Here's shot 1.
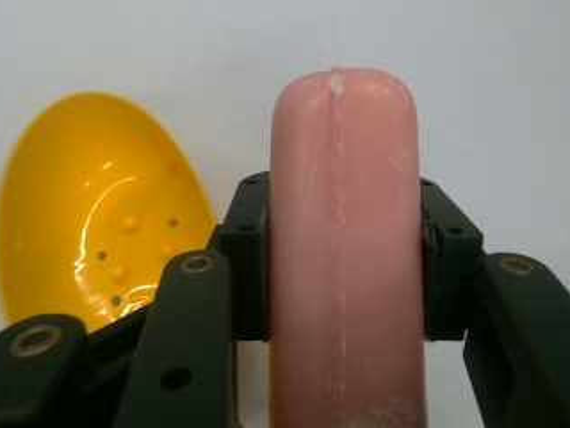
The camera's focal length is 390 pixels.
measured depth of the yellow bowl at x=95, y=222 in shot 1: 16.5 centimetres
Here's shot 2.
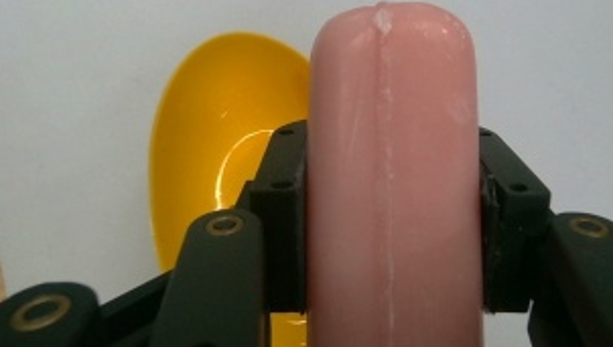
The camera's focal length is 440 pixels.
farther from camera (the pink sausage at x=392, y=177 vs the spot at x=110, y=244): the spot at x=110, y=244
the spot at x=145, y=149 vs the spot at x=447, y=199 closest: the spot at x=447, y=199
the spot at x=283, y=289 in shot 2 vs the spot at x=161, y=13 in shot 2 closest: the spot at x=283, y=289 in shot 2
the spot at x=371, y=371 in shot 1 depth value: 6.9 centimetres
